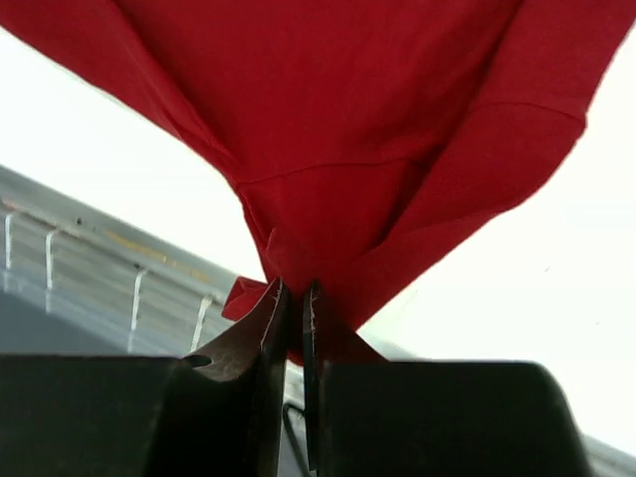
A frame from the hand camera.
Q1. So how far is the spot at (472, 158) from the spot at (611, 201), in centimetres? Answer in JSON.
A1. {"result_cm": 9.9}

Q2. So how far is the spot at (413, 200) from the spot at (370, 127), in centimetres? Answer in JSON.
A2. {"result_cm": 5.3}

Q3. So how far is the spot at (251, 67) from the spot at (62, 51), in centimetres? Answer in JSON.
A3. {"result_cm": 13.7}

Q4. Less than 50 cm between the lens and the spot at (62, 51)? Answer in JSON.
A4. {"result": true}

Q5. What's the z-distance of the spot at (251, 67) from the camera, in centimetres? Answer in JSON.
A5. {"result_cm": 24.6}

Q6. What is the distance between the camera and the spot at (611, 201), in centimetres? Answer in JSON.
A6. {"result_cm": 24.1}

